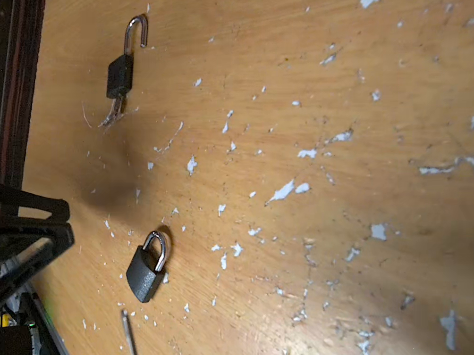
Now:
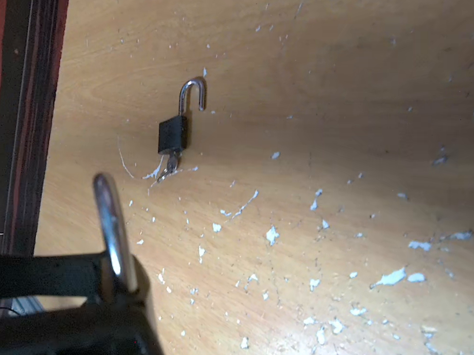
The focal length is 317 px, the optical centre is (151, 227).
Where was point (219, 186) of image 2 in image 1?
[154, 123]
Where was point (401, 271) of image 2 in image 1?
[290, 184]
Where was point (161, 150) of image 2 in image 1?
[109, 93]
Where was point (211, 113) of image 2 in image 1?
[151, 49]
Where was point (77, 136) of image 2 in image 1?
[52, 94]
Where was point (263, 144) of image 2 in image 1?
[189, 72]
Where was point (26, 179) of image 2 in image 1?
[13, 144]
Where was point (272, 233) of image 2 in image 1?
[191, 163]
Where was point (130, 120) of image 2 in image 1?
[91, 70]
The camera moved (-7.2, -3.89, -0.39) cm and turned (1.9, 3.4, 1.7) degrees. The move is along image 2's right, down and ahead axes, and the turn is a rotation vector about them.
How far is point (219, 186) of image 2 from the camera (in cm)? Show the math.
In image 1: (154, 123)
Lens distortion: small, but non-square pixels can throw off triangulation
Depth by eye ≈ 26.4 cm
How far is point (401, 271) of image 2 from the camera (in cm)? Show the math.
In image 1: (290, 184)
Lens distortion: small
With the camera's turn undone = (290, 184) rotated by (-1.9, -3.4, -1.7) degrees = (266, 192)
Parallax in x = 266 − 401 = -135 px
Pixels from centre = 266 − 151 = 115 px
Depth = (focal length × move right − pixels from centre × move ahead) ÷ parallax = (317 × (-7.2) − 115 × (-0.39)) ÷ (-135) = (-2282.4 − (-44.85)) ÷ (-135) = -2237.55 ÷ (-135) = 16.6 cm
